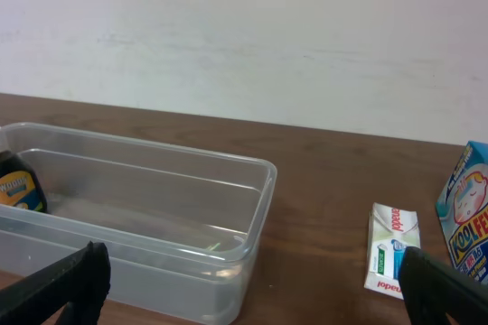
Can you tell me which way the gripper should slide sideways to line up with the container @ (163, 199)? Answer: left
The bottle doesn't move. Which way, right or left, does the container @ (163, 199) need to travel in the image to reach it? Answer: left
Does a 5 in forward stroke of the gripper leave the fingertips short of the container @ (163, 199)? Answer: yes
